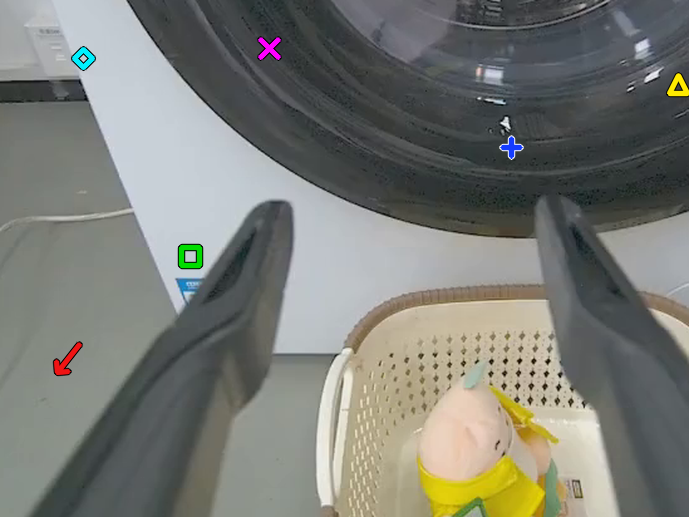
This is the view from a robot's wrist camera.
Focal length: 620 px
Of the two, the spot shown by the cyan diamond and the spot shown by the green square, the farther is the spot shown by the green square.
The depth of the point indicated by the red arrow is 715 mm.
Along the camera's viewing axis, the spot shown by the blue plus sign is 385 mm out.
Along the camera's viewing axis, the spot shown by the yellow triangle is 348 mm out.
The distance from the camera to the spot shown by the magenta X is 372 mm.
